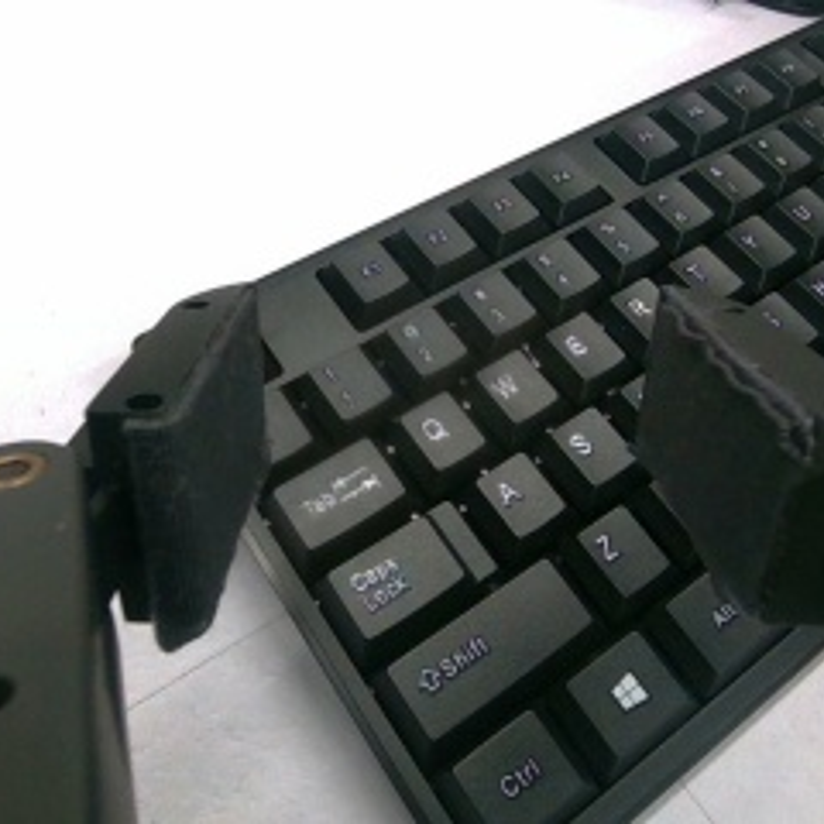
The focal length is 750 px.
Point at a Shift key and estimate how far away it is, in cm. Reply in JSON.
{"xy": [482, 660], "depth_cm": 12.7}
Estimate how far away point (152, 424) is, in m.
0.076
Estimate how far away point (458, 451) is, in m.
0.144
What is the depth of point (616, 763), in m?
0.122
